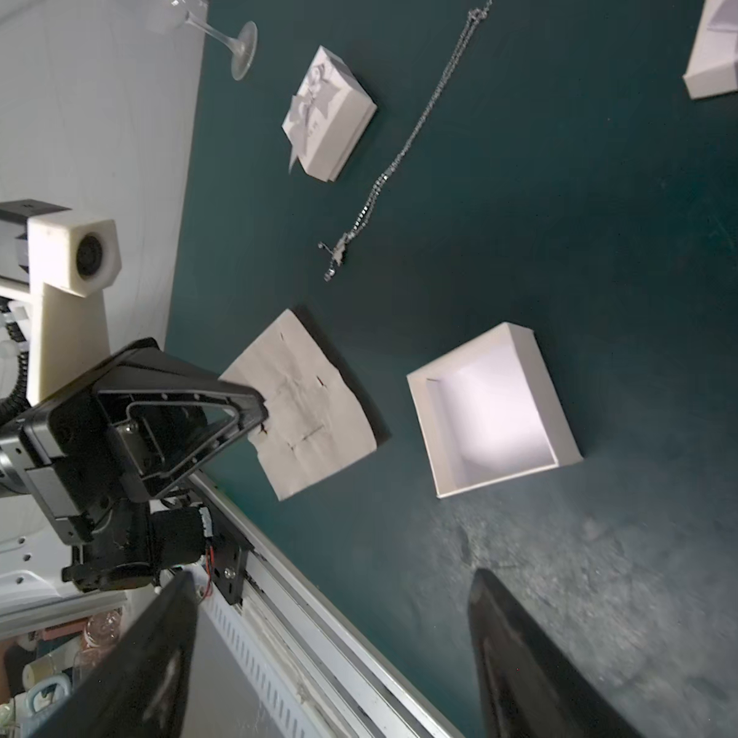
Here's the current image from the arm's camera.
lateral/vertical alignment correction for the white ribboned box near [331, 109]
The sideways and vertical offset from the gripper's axis to the white ribboned box near [331, 109] is 0.3 cm to the right and 11.0 cm up.
what's the forward distance to the white ribboned box near [331, 109] from the fingertips along the approach axis
The forward offset of the white ribboned box near [331, 109] from the gripper's fingertips along the approach axis is 34.6 cm.
